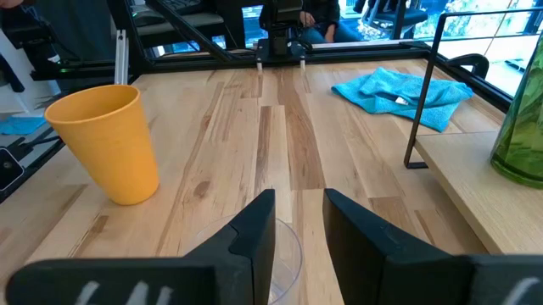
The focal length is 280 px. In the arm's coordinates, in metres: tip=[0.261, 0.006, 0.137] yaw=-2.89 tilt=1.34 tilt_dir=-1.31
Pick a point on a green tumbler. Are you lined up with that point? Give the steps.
Green tumbler: pixel (517, 153)
Spot straight below the gripper: below the picture
Offset right in the picture ~ 0.215 m
Offset up in the picture ~ 0.135 m
Picture right, in the arm's axes = (cos(yaw), sin(yaw)) = (cos(-2.89), sin(-2.89)) = (-0.969, -0.249)
Picture up, in the arm's axes = (-sin(yaw), cos(yaw)) = (0.249, -0.969)
Move = offset right * picture right + offset up * picture up = 0.215 * (-0.969, -0.249) + 0.135 * (0.249, -0.969) = (-0.175, -0.184) m
Goal = tip + move = (0.261, 0.006) + (-0.175, -0.184) = (0.086, -0.178) m
Distance to move = sqrt((-0.175)**2 + (-0.184)**2) = 0.254 m
Lined up (within 0.02 m)? 0.254 >= 0.02, so no
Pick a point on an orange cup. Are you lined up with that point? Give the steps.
Orange cup: pixel (97, 119)
Spot straight below the gripper: below the picture
Offset right in the picture ~ -0.173 m
Offset up in the picture ~ 0.138 m
Picture right, in the arm's axes = (cos(yaw), sin(yaw)) = (cos(-2.89), sin(-2.89)) = (-0.969, -0.249)
Picture up, in the arm's axes = (-sin(yaw), cos(yaw)) = (0.249, -0.969)
Move = offset right * picture right + offset up * picture up = -0.173 * (-0.969, -0.249) + 0.138 * (0.249, -0.969) = (0.202, -0.091) m
Goal = tip + move = (0.261, 0.006) + (0.202, -0.091) = (0.463, -0.085) m
Distance to move = sqrt(0.202**2 + (-0.091)**2) = 0.222 m
Lined up (within 0.02 m)? 0.222 >= 0.02, so no
